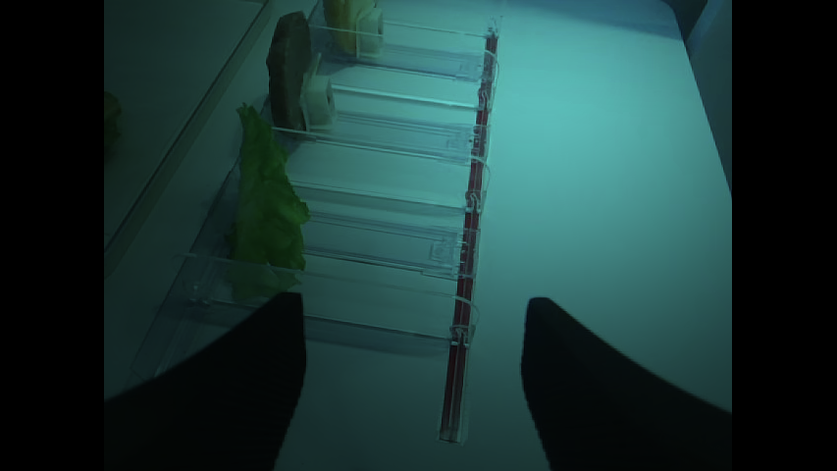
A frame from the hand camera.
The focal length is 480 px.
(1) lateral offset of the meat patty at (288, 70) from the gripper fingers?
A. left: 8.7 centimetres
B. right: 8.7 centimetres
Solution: A.
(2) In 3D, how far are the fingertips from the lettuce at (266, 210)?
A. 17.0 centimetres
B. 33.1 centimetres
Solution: A.
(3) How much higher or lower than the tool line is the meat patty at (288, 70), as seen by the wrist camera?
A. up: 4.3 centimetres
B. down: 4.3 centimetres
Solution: A.
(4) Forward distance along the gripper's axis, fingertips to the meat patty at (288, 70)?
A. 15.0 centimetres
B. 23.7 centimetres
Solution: B.
